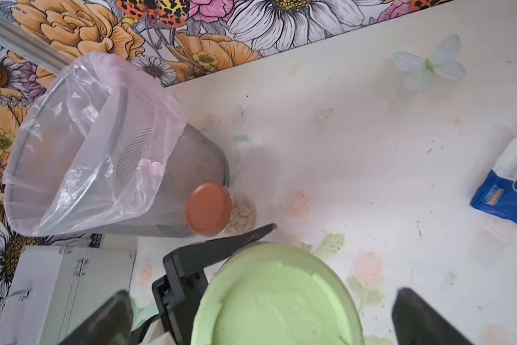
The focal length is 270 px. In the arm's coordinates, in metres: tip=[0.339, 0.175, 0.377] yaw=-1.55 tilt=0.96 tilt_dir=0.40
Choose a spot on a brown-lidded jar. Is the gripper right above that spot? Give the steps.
Brown-lidded jar: at (208, 209)
Where the gripper would land: (306, 293)
Offset right in the picture ≈ -0.239 m
Offset up in the picture ≈ 0.093 m
Picture right, in the arm's axes = (cos(yaw), sin(yaw)) = (cos(-1.55), sin(-1.55)) = (0.021, -1.000)
Picture up, in the arm's axes = (-sin(yaw), cos(yaw)) = (1.000, 0.021)
Move = offset right × picture right + offset up × picture up = -0.239 × (0.021, -1.000) + 0.093 × (1.000, 0.021) = (0.088, 0.241) m
Target = tip + move = (0.339, 0.175) + (0.088, 0.241) = (0.427, 0.416) m
Length of the move = √(0.088² + 0.241²) = 0.257 m
Lined up (within 0.02 m)? 0.257 ≥ 0.02, so no
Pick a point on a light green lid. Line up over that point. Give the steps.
Light green lid: at (280, 317)
Where the gripper would land: (306, 293)
Offset right in the picture ≈ -0.013 m
Offset up in the picture ≈ -0.011 m
Picture right, in the arm's axes = (cos(yaw), sin(yaw)) = (cos(-1.55), sin(-1.55)) = (0.021, -1.000)
Picture up, in the arm's axes = (-sin(yaw), cos(yaw)) = (1.000, 0.021)
Move = offset right × picture right + offset up × picture up = -0.013 × (0.021, -1.000) + (-0.011) × (1.000, 0.021) = (-0.011, 0.013) m
Target = tip + move = (0.339, 0.175) + (-0.011, 0.013) = (0.328, 0.188) m
Length of the move = √((-0.011)² + 0.013²) = 0.017 m
Lined up already (within 0.02 m)? 0.017 < 0.02, so yes
